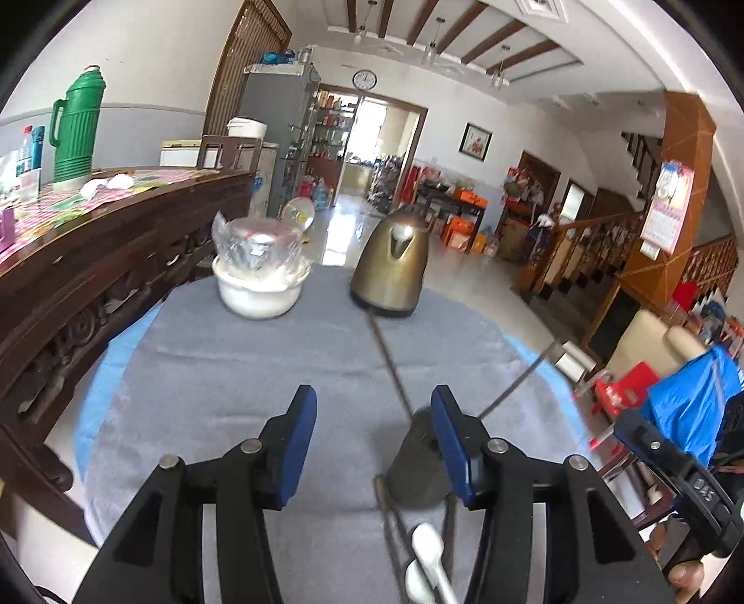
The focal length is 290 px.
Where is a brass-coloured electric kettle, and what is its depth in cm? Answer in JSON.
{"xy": [393, 266], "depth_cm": 55.2}
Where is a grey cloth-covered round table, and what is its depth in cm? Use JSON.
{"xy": [223, 372], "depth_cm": 36.0}
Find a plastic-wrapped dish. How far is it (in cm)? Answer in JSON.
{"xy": [258, 273], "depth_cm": 42.5}
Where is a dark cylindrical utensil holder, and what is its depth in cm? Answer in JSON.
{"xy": [419, 458], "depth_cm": 23.2}
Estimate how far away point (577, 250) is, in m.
2.638
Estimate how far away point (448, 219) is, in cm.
405.9
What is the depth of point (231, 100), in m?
1.845
